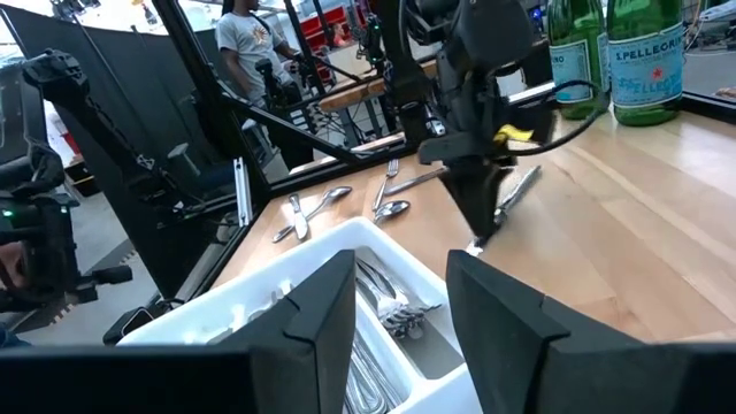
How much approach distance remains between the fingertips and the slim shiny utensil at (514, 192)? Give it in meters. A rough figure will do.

0.36

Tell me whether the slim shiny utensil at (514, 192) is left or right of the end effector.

right

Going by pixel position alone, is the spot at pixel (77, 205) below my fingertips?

no

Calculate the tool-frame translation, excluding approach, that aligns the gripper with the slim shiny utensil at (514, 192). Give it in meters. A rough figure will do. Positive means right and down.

0.18, 0.10

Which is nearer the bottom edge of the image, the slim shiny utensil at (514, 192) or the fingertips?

the fingertips

